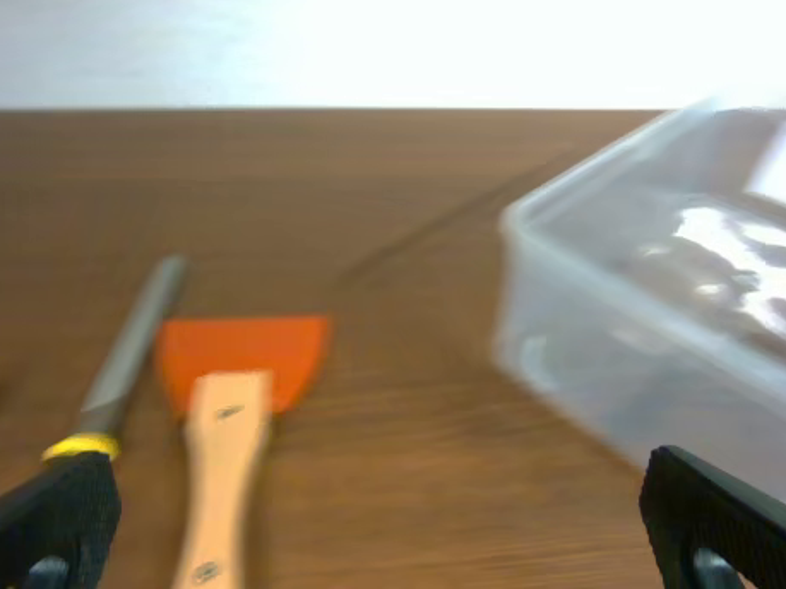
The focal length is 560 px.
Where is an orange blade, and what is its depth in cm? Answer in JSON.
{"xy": [266, 343], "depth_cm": 31.9}
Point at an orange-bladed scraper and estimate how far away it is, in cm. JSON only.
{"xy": [238, 363], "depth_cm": 30.4}
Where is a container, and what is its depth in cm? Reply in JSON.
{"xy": [714, 315], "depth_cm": 37.0}
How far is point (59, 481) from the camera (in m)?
0.080
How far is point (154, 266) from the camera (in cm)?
37.9
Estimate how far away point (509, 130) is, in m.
0.577
